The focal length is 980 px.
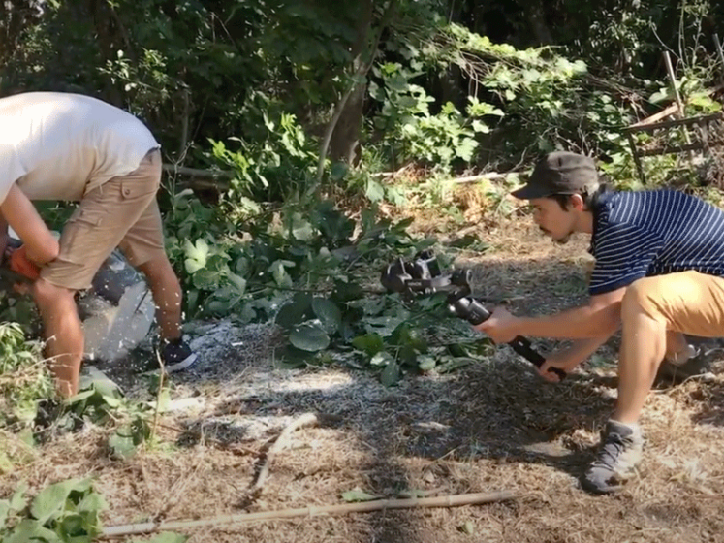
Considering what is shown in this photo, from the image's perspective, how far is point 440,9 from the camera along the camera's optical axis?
25.5ft

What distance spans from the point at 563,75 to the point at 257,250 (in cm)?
390

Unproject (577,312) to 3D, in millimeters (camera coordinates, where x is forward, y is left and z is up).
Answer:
(3180, -693, -133)

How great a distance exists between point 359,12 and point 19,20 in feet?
20.0

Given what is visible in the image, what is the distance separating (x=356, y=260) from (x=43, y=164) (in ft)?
8.03

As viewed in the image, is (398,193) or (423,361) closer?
(423,361)

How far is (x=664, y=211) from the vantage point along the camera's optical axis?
3.16 metres

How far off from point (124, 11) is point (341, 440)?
5178 mm

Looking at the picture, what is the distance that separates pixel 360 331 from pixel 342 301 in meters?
0.24

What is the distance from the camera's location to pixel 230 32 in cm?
738

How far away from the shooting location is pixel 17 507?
8.89 ft

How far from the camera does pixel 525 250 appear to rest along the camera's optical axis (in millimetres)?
5759

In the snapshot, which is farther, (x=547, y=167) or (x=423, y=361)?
(x=423, y=361)

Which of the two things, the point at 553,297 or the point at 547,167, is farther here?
the point at 553,297

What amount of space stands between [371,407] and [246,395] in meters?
0.50

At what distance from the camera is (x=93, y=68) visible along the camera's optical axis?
800 cm

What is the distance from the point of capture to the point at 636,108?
27.5ft

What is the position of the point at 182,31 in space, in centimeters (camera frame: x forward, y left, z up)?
(725, 134, 179)

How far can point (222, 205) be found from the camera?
655 cm

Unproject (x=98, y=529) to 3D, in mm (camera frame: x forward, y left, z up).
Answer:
(2745, 749, -734)

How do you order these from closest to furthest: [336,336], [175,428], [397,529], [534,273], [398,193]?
[397,529] → [175,428] → [336,336] → [534,273] → [398,193]

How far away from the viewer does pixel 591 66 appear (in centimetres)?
954

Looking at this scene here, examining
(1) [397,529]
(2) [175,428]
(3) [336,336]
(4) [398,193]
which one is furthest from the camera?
(4) [398,193]
